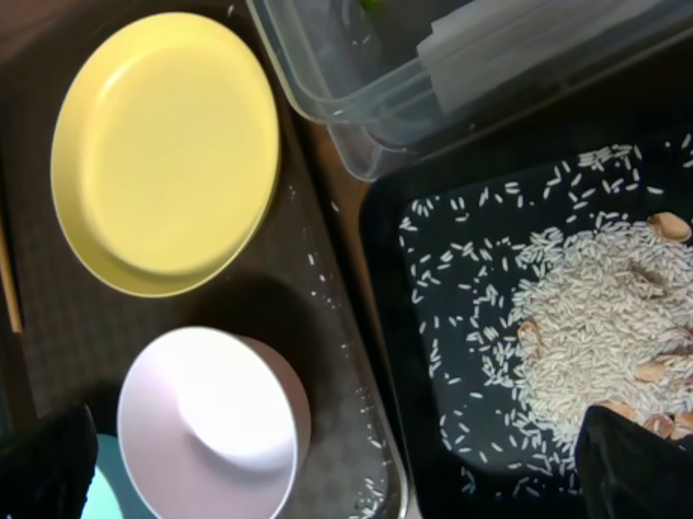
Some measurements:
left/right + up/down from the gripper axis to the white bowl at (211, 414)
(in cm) 7.8 centimeters left, then 14.5 centimeters down
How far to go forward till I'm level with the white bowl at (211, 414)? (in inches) 6.9 inches
